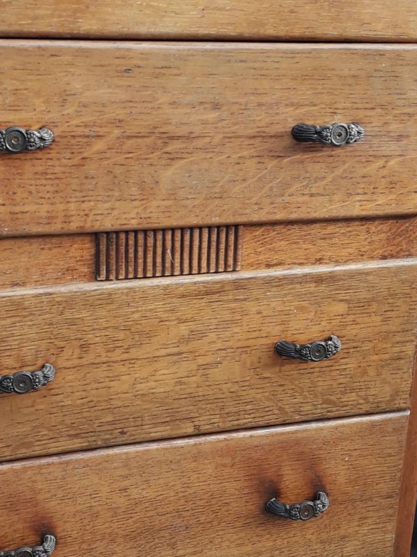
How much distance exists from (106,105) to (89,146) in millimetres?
55

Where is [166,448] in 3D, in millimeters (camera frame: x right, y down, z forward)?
(-60, 246, 1309)

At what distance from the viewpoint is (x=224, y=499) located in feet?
4.51

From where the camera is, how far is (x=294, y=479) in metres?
1.42

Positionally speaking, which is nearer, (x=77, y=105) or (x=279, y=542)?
(x=77, y=105)

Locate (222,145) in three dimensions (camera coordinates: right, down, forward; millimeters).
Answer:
(17, -175, 1226)

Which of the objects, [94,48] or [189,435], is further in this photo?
[189,435]

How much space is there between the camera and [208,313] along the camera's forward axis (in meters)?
1.29

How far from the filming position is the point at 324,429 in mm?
1416

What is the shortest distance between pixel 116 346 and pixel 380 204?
17.1 inches

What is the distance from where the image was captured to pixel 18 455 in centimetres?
123

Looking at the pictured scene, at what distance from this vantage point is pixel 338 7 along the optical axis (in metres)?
1.25

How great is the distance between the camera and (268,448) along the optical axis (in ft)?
4.55

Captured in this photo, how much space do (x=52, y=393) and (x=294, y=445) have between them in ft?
1.31

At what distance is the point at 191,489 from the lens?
134 cm

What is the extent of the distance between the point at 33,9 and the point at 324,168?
455 mm

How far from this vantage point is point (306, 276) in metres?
1.33

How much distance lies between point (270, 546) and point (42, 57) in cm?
82

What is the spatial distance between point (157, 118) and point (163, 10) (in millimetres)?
132

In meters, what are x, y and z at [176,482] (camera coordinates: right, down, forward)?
(-0.05, 0.30, 1.33)

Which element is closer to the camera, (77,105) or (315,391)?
(77,105)
